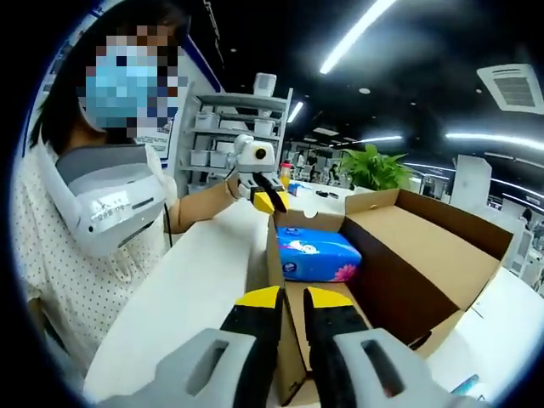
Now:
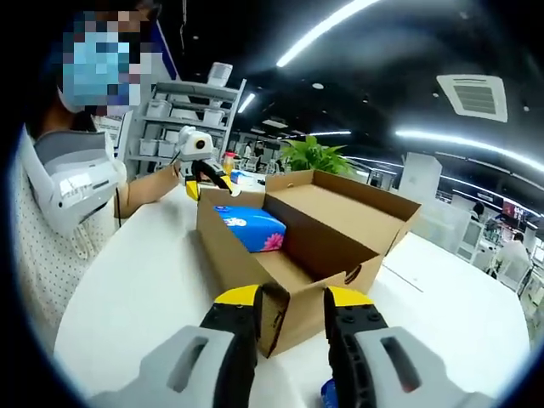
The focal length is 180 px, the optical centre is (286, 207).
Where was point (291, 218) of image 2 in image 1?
[368, 246]
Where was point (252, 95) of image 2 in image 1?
[301, 104]
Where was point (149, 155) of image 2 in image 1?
[200, 166]
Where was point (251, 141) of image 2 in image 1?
[303, 150]
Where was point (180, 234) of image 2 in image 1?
[239, 257]
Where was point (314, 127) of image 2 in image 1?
[364, 133]
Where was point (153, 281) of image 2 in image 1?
[208, 317]
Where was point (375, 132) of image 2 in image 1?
[425, 135]
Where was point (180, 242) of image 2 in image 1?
[239, 267]
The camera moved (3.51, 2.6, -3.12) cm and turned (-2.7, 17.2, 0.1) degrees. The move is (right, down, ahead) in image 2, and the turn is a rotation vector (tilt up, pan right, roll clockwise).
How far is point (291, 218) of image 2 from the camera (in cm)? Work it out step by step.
Same point in image 1: (368, 246)
Lens distortion: too large to triangulate
Depth ≈ 32.2 cm
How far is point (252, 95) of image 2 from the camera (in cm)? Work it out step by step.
Same point in image 1: (301, 104)
Lens distortion: too large to triangulate
Depth ≈ 376.2 cm
